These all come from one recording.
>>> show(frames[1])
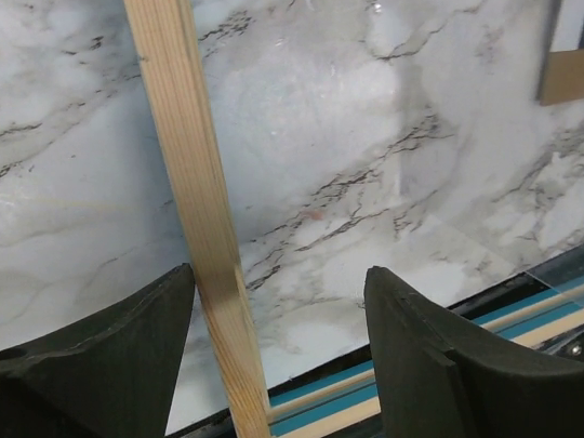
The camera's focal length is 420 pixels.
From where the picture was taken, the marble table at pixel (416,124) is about 185mm away.
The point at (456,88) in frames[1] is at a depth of 185mm.
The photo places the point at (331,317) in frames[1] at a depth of 215mm.
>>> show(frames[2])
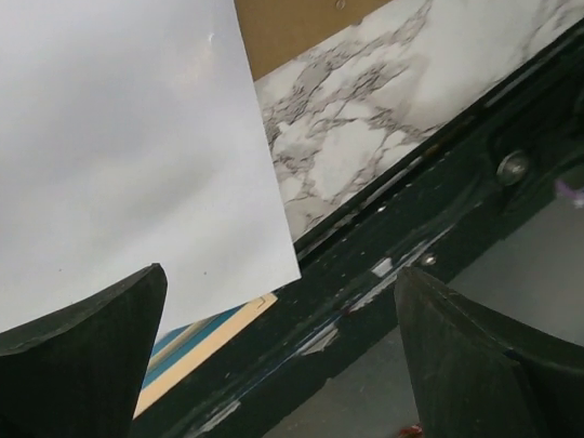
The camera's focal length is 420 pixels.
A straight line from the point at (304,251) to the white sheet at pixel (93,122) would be 154mm long.
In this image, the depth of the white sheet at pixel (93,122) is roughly 199mm.
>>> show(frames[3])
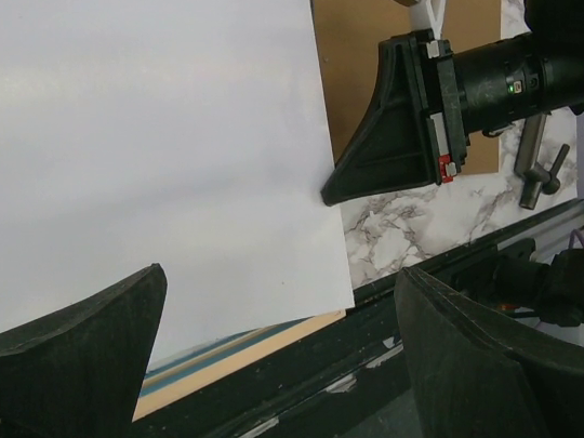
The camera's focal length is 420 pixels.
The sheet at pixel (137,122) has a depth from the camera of 303mm.
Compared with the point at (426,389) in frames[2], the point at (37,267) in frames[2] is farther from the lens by 105mm.
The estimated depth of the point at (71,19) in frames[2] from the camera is 177mm.
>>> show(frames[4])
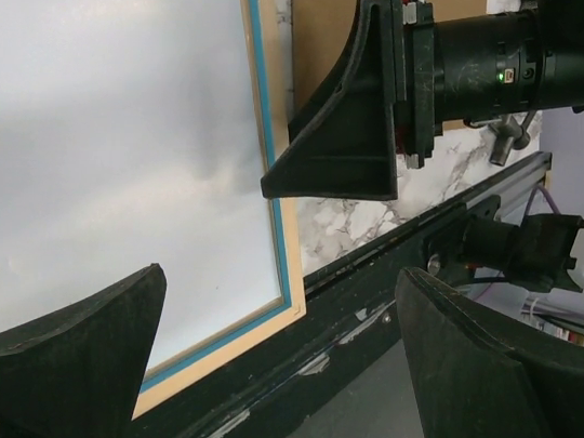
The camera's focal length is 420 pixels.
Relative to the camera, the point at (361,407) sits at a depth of 478mm.
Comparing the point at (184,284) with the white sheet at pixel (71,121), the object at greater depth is the point at (184,284).
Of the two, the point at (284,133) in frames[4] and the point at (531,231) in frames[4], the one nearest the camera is the point at (284,133) in frames[4].
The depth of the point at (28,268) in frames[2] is 218mm.
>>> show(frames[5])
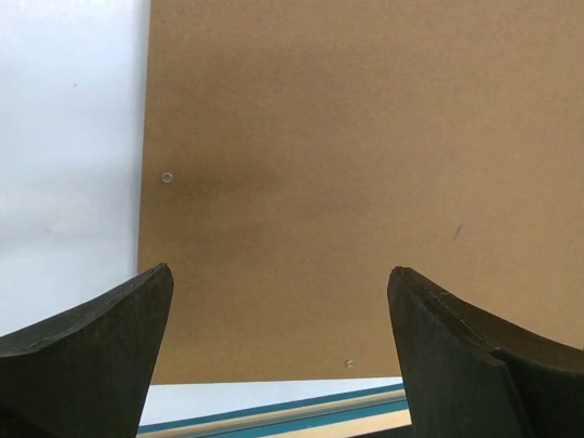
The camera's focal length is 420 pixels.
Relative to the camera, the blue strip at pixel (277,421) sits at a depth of 262mm.
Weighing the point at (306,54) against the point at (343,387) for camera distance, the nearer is the point at (306,54).
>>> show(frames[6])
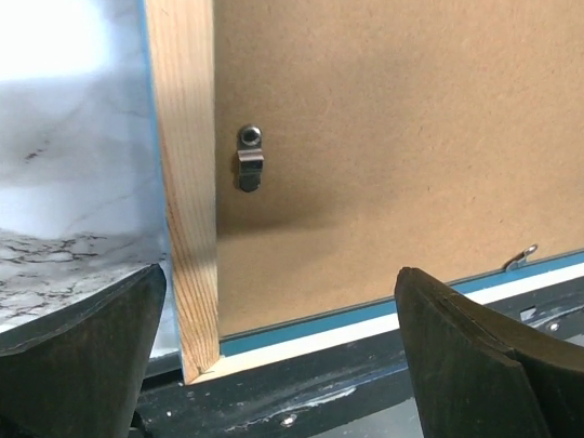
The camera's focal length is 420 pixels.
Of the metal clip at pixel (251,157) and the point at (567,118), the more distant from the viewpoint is the point at (567,118).
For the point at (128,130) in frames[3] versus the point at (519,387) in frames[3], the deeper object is the point at (128,130) in frames[3].
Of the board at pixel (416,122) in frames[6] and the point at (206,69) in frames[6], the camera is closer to the point at (206,69) in frames[6].
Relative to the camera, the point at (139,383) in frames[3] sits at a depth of 125mm.
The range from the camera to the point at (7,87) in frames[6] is 106mm.
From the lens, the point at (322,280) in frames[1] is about 202mm away.
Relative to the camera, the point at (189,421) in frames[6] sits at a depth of 244mm.
